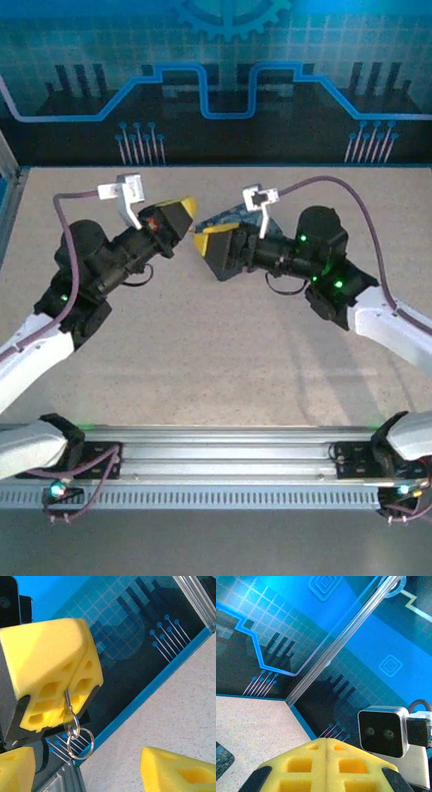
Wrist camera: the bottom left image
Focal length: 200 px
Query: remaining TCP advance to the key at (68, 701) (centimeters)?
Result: 2.0 centimeters
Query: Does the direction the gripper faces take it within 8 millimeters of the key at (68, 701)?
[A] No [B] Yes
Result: A
